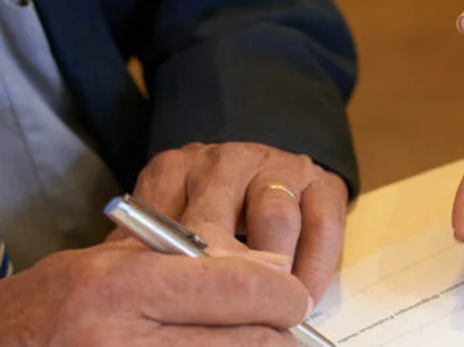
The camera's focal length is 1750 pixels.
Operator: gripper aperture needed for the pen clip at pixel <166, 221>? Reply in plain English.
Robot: 0.2 inches
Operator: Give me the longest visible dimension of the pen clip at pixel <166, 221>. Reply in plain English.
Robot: About 1.7 inches.
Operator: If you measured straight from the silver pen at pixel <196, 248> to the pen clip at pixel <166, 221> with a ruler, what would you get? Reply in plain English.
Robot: I'd say 0.7 inches.
